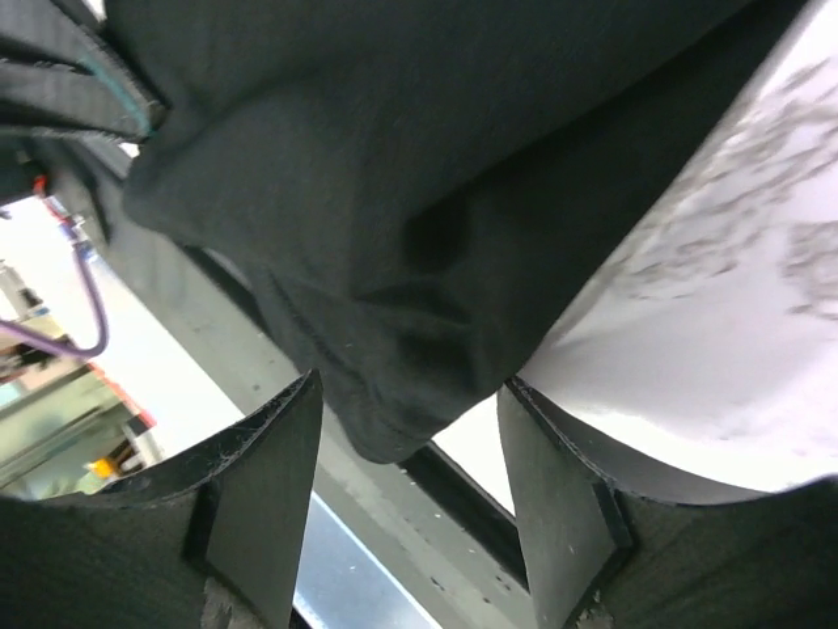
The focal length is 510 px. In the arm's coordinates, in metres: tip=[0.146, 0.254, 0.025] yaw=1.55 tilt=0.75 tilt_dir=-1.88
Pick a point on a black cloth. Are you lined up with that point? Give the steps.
Black cloth: pixel (338, 147)
Where the gripper would land if it went straight down: (419, 379)
Offset right in the image ≈ -0.023 m
Offset up in the image ≈ 0.065 m
Image right, in the arm's axes = (cos(yaw), sin(yaw)) = (cos(1.55), sin(1.55)) = (0.021, 1.000)
Image up, in the arm's axes = (-sin(yaw), cos(yaw)) = (-1.000, 0.021)
Move = offset right × image right + offset up × image up = -0.023 × (0.021, 1.000) + 0.065 × (-1.000, 0.021) = (-0.065, -0.022) m
New position = tip + move = (0.146, 0.254) + (-0.065, -0.022) = (0.081, 0.232) m
Length of the move = √((-0.065)² + (-0.022)²) = 0.069 m
Lined up (within 0.02 m)? 0.069 ≥ 0.02, so no
